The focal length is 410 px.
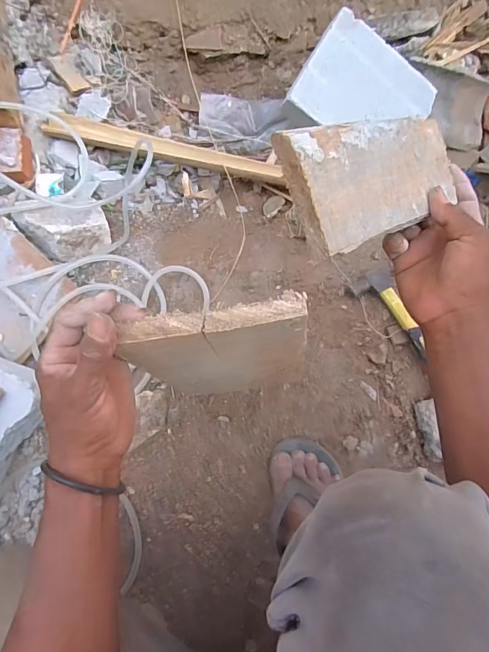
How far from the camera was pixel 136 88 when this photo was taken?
0.841 metres

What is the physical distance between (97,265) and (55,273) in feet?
0.261

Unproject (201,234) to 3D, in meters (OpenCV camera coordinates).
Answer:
(-0.085, -0.181, 0.812)

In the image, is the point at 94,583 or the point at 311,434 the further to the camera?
the point at 311,434

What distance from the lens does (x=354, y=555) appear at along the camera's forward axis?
192 millimetres

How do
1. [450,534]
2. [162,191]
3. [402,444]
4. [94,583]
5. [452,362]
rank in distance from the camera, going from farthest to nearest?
[162,191] > [402,444] > [452,362] > [94,583] > [450,534]

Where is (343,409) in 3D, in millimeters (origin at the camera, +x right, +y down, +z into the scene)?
(148, 124, 609)

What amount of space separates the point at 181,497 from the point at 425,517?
473 mm

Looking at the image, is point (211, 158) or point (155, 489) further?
point (211, 158)

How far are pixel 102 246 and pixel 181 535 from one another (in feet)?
1.562

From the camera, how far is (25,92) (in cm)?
75.8

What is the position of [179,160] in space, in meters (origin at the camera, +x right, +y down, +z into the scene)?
(-0.128, -0.324, 0.799)

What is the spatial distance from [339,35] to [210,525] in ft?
2.774

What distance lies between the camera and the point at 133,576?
58.3 cm

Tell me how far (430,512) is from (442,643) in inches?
2.07

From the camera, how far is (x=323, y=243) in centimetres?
27.7

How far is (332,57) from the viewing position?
726mm

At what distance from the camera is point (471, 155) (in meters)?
0.882

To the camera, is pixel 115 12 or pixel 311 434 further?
pixel 115 12

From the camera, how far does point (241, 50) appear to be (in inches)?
34.18

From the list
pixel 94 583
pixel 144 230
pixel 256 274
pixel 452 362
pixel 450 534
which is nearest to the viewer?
pixel 450 534

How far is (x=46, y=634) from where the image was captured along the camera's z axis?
0.266m

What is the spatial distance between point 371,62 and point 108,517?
2.705 feet
